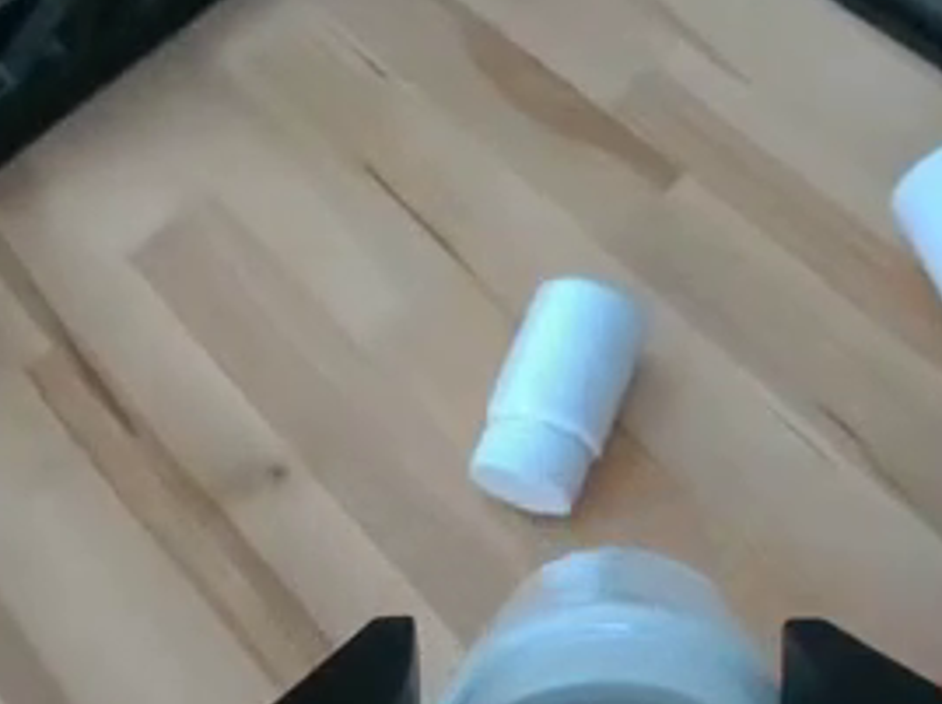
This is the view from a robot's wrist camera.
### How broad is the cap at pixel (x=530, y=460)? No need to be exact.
Best guess: 4 centimetres.

